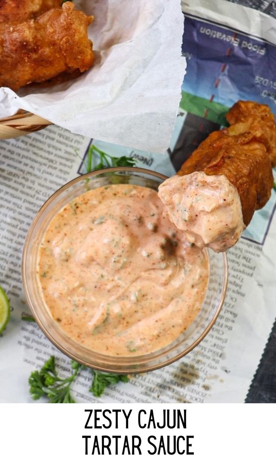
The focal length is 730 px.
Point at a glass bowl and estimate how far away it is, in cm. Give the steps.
Location: (53, 327)
Edges: (46, 202), (182, 356)
Apparent span = √((182 - 46)² + (356 - 202)²) = 205 px
Actual span ≈ 10.7 cm
Depth = focal length × actual span / apparent span = 730 × 10.7 / 205 = 38.1 cm
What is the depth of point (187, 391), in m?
0.40
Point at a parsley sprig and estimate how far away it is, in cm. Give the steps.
Location: (63, 385)
Edges: (29, 383), (127, 380)
Apparent span = √((127 - 29)² + (383 - 380)²) = 98 px
Actual span ≈ 5.3 cm
Depth = focal length × actual span / apparent span = 730 × 5.3 / 98 = 39.5 cm
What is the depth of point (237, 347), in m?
0.40
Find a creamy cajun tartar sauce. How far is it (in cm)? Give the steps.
Location: (120, 271)
Edges: (70, 202), (171, 341)
Apparent span = √((171 - 70)² + (341 - 202)²) = 172 px
Actual span ≈ 8.6 cm
Depth = focal length × actual span / apparent span = 730 × 8.6 / 172 = 36.5 cm
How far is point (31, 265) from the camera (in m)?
0.38
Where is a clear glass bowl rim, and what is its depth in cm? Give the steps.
Location: (137, 357)
Edges: (54, 192), (166, 365)
Apparent span = √((166 - 54)² + (365 - 192)²) = 206 px
Actual span ≈ 10.7 cm
Depth = focal length × actual span / apparent span = 730 × 10.7 / 206 = 37.9 cm
